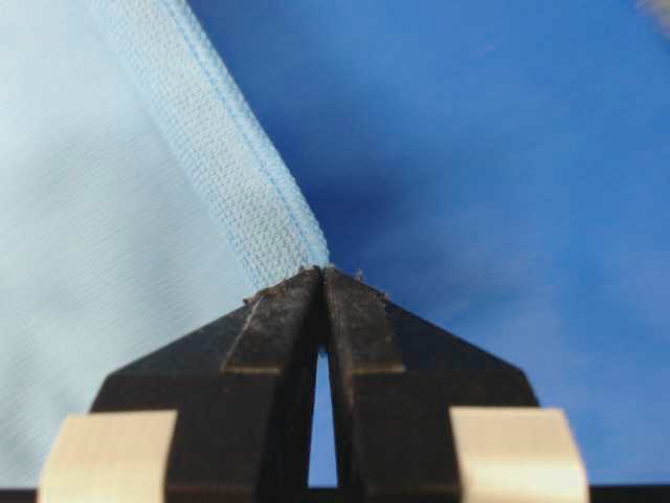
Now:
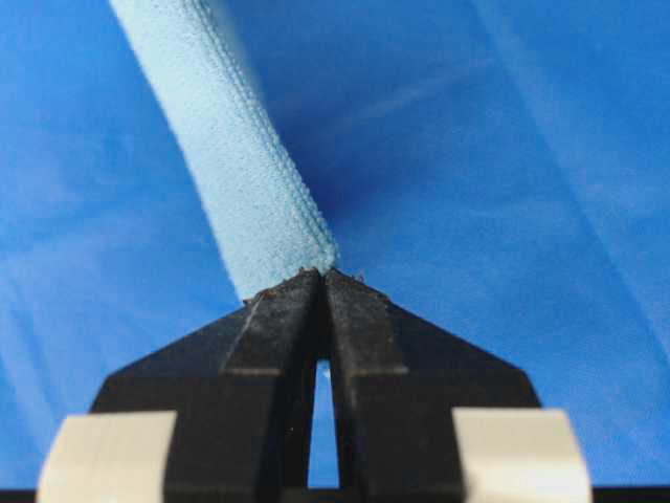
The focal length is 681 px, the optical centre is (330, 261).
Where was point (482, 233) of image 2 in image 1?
hidden
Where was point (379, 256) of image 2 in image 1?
hidden
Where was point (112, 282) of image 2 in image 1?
out of view
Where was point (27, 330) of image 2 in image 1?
out of view
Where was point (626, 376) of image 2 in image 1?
out of view
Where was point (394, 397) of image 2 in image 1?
on the gripper
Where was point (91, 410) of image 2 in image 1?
on the gripper
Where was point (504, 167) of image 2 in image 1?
hidden
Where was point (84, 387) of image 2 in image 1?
out of view
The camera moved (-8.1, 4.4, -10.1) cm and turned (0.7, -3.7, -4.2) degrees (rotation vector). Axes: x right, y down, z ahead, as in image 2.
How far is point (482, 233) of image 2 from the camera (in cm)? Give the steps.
Match in image 1: hidden, so can't triangulate
Estimated depth ≈ 30.8 cm
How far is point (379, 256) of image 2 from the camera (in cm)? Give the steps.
Match in image 1: hidden, so can't triangulate
Estimated depth ≈ 30.5 cm
